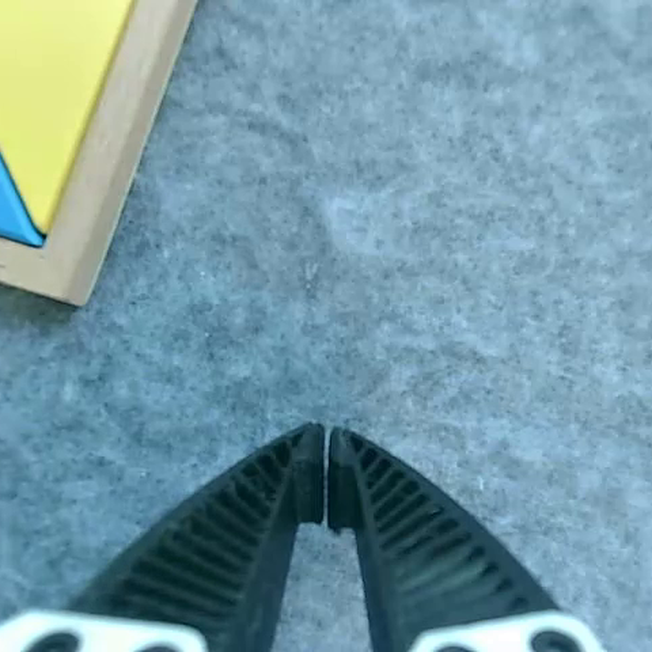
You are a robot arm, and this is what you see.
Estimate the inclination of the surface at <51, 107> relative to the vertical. About 87 deg.
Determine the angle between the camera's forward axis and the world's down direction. About 9 deg.
